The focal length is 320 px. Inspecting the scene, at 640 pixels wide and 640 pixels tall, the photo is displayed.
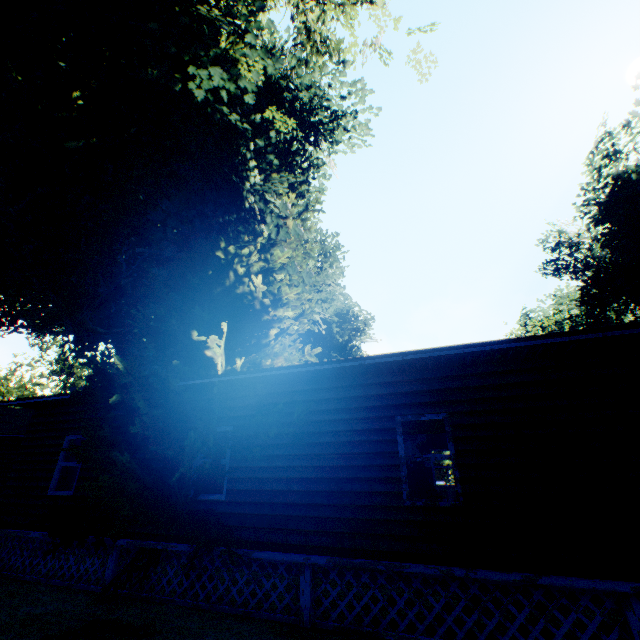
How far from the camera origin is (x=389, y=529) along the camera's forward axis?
5.88m

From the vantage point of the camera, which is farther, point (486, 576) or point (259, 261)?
point (259, 261)

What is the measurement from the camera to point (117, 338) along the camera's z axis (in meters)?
12.2

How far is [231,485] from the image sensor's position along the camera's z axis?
7.31 metres

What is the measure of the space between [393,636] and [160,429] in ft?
20.0

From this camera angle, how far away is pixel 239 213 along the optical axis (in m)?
9.98

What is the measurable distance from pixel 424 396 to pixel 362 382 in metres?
1.35

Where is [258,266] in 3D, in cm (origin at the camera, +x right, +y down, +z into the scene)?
(-197, -171, 1026)

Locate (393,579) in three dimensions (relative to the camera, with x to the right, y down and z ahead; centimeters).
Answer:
(130, 458, 564)

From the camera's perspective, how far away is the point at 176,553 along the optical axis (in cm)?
721

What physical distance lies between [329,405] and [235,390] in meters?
2.47

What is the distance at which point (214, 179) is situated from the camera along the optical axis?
886cm

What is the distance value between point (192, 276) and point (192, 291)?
17.5 inches

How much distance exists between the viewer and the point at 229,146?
923cm

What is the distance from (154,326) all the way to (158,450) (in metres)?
4.09

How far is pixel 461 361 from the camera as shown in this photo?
6355 millimetres

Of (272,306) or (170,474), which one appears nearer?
(170,474)

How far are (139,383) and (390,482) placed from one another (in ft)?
18.6

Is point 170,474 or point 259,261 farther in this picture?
point 259,261

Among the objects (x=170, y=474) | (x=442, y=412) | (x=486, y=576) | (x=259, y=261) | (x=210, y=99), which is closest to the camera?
(x=486, y=576)

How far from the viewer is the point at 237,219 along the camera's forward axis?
10023 millimetres

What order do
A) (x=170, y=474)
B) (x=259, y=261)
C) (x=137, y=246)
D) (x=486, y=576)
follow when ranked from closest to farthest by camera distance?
1. (x=486, y=576)
2. (x=170, y=474)
3. (x=259, y=261)
4. (x=137, y=246)

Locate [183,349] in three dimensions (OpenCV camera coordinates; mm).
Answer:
(-4019, 869, 9422)
